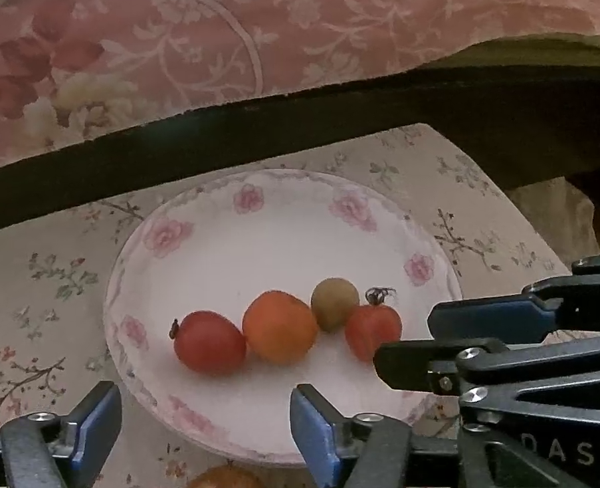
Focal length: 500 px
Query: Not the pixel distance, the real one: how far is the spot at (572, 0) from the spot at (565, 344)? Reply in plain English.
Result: The vector from the spot at (572, 0) to the spot at (565, 344) has a length of 17.3 inches.
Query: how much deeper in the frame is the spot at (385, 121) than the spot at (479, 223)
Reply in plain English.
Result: Taking the spot at (479, 223) as the reference, the spot at (385, 121) is farther away by 2.1 inches.
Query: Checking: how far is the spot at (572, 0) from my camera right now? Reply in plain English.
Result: Looking through the camera, the spot at (572, 0) is about 15.8 inches away.
